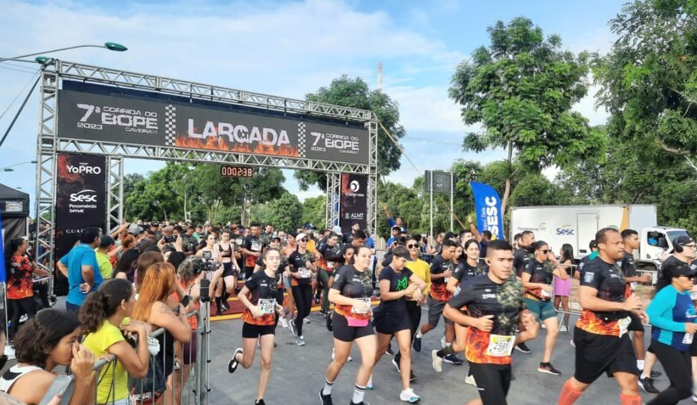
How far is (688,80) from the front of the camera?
14003mm

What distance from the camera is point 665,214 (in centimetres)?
3127

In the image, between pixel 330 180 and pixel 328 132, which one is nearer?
pixel 328 132

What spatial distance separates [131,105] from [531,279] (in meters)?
12.3

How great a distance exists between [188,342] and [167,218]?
50.6 meters

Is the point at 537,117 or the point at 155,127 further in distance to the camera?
the point at 537,117

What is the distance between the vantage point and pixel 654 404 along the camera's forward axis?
13.8 feet

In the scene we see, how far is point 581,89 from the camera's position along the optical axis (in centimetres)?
2096

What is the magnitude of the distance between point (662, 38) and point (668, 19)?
65cm

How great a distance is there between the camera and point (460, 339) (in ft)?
13.8

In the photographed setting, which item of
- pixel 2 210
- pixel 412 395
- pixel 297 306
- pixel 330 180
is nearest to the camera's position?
pixel 412 395

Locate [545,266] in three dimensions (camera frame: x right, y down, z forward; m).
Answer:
(3.07, 0.99, 7.07)

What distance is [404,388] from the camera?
5.27 meters

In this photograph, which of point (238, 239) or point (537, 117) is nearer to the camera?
point (238, 239)

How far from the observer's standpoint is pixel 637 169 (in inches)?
1278

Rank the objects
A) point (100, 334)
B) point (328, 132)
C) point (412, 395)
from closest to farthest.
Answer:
point (100, 334) → point (412, 395) → point (328, 132)

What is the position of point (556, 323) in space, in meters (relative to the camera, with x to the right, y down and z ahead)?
(2.92, 1.70, 6.35)

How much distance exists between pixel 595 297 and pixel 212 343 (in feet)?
19.2

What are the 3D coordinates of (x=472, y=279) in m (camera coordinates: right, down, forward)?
(1.07, 0.67, 3.93)

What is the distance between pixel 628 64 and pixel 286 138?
39.1 ft

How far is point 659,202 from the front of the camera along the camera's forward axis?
104 feet

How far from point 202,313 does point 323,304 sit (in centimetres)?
574

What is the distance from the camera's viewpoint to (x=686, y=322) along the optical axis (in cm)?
443
